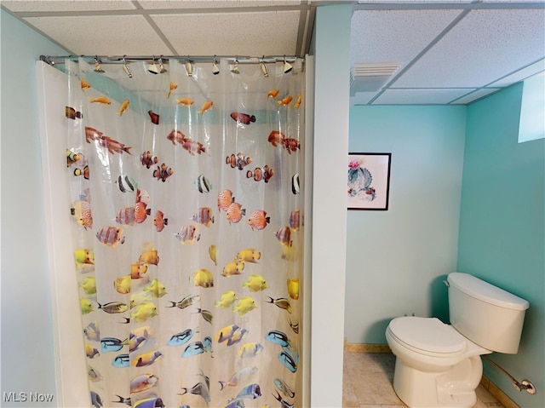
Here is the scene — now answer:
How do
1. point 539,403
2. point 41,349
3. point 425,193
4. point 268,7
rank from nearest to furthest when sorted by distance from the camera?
1. point 268,7
2. point 41,349
3. point 539,403
4. point 425,193

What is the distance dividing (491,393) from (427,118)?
2052 millimetres

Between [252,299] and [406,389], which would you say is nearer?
[252,299]

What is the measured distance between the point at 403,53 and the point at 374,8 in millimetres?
380

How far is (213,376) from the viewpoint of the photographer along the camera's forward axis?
1127mm

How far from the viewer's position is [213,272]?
1.11 meters

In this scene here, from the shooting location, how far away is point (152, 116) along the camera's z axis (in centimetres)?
105

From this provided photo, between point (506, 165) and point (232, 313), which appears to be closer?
point (232, 313)

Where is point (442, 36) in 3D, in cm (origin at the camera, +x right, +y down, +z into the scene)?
(71, -70, 101)

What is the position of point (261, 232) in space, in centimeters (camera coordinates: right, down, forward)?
(-5, 13, 109)

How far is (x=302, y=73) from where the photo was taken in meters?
0.99

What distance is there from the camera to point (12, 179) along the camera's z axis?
3.00 ft

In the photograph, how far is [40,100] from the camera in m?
1.00

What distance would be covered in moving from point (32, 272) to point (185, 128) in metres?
0.86

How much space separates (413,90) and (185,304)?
6.20 feet

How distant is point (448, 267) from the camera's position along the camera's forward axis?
2.01 metres

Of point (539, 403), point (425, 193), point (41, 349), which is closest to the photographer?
point (41, 349)

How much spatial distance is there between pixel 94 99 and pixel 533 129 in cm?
243

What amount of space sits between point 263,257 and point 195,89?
798mm

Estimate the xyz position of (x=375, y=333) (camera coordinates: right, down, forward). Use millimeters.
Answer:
(892, 1125, 2100)

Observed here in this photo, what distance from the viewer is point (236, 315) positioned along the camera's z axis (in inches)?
44.1

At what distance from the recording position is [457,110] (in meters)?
1.92
